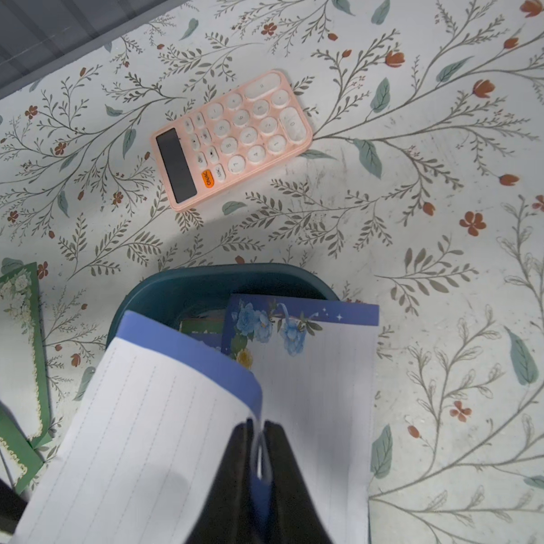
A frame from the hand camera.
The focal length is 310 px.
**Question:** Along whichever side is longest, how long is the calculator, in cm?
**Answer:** Roughly 14.1 cm at its longest.

